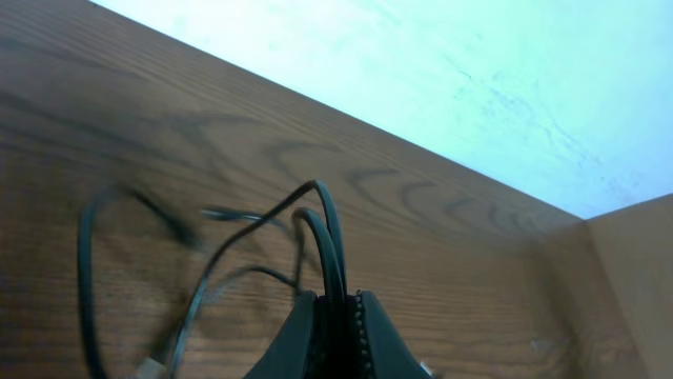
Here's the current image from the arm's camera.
Operator: I'm trying to tell which is farther from the camera, the point at [280, 21] or the point at [626, 361].
Robot: the point at [626, 361]
Operator: Which is nearest the camera out of the point at [164, 219] and the point at [276, 242]?
Robot: the point at [164, 219]
Operator: need distance the point at [164, 219] to the point at [34, 232]
I need it in centimetres.
Robot: 7.8 centimetres
